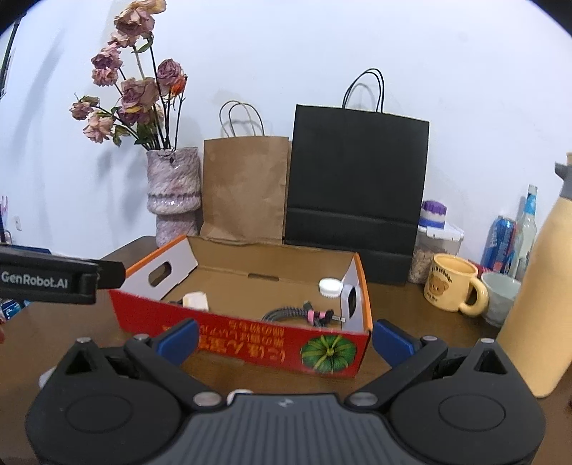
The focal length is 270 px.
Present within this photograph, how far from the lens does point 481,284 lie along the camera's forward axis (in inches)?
14.48

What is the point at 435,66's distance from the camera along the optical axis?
0.418m

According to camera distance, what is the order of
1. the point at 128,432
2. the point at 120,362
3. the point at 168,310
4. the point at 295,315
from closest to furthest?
the point at 128,432 → the point at 120,362 → the point at 168,310 → the point at 295,315

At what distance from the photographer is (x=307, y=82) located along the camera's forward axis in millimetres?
500

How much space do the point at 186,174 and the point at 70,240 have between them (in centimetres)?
73.7

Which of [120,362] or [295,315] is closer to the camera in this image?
[120,362]

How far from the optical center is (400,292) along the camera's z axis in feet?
1.583

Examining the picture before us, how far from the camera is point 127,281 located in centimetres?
33.1

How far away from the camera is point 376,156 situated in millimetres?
436

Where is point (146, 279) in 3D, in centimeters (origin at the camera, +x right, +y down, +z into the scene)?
(-21.8, 3.3, 37.0)

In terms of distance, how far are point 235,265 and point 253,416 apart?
0.466 metres

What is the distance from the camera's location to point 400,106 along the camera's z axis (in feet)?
1.572

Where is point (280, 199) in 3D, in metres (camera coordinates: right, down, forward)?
(-0.014, -0.124, 0.546)

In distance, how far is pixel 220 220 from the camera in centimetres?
59.6

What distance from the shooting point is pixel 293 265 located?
0.484 metres

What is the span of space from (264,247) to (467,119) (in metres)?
0.552

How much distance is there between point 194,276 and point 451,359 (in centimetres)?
47.3

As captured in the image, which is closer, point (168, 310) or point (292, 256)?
point (168, 310)

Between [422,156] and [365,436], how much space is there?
48.7 centimetres

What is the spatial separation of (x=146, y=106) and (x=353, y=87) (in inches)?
17.23

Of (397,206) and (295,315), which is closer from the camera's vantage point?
(295,315)

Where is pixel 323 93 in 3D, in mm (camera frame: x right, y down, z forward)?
(80, -365, 504)

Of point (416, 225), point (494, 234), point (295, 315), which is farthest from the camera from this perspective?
point (494, 234)
